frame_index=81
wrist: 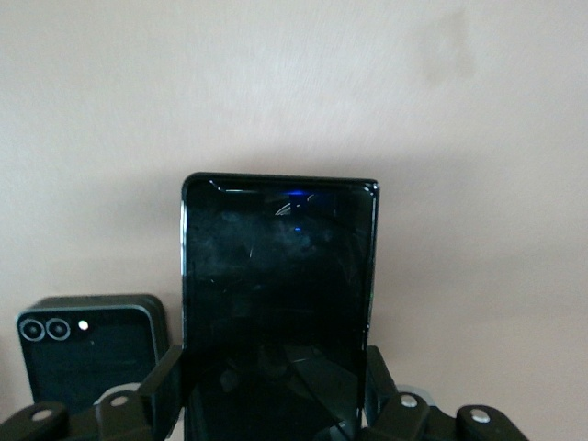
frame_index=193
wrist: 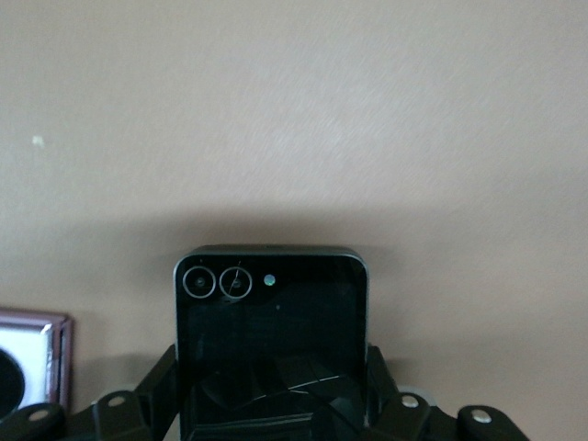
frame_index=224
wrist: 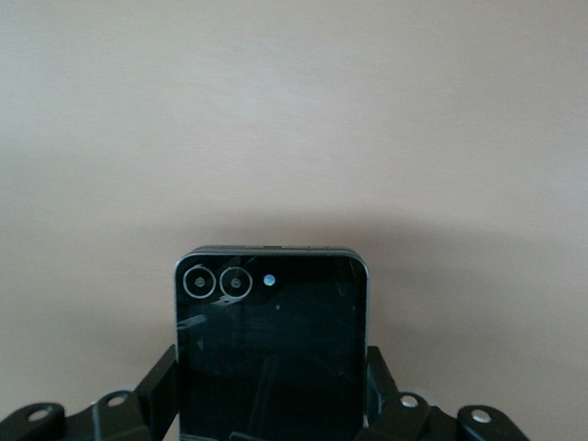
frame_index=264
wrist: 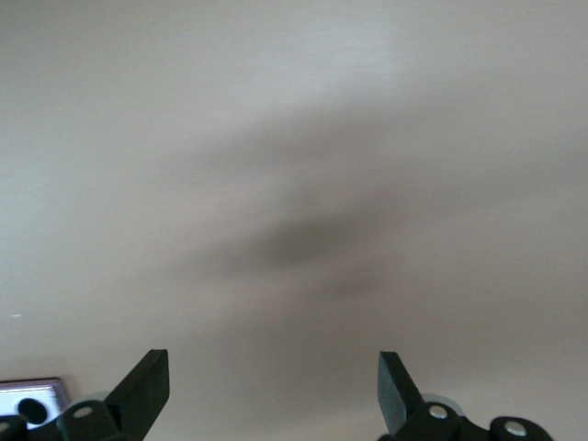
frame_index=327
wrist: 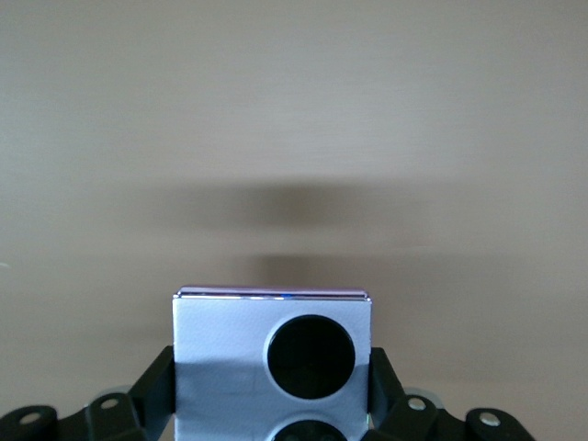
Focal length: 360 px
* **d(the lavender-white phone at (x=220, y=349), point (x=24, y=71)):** 22.2 cm
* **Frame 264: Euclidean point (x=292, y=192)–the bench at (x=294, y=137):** 4.1 cm
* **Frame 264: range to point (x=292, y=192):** 27.2 cm
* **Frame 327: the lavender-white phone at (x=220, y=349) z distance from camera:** 12.8 cm
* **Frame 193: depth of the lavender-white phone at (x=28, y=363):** 13.1 cm
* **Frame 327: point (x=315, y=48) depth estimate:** 21.2 cm
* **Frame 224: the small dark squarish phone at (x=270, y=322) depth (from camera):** 13.1 cm
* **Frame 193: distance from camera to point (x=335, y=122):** 13.9 cm
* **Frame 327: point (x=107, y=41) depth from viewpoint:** 21.6 cm
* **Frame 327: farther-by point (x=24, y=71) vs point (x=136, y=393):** 10.5 cm
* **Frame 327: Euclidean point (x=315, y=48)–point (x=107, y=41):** 12.7 cm
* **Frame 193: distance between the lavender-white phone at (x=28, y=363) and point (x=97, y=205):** 6.3 cm
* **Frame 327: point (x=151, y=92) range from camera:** 22.1 cm
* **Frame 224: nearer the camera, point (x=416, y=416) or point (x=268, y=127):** point (x=416, y=416)
